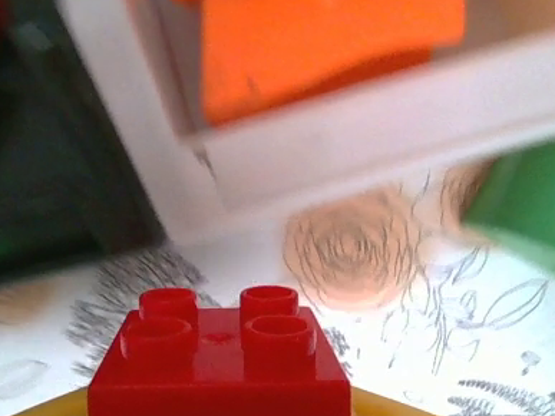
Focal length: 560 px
quick q: point (114, 142) farther from cam than point (342, 327)? Return JSON.
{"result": false}
Kindly provide the distance between point (549, 86) and point (114, 142). Give it in centimetres. Return JSON.
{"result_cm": 9.9}
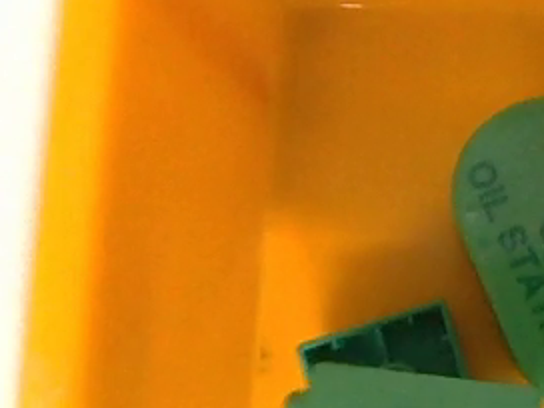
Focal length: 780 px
quick q: point (445, 173) farther from cam than point (167, 321)? Return JSON.
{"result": true}
Kindly provide the distance between point (103, 293) and point (119, 137). Give it in centimetres. Return JSON.
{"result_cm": 2.3}
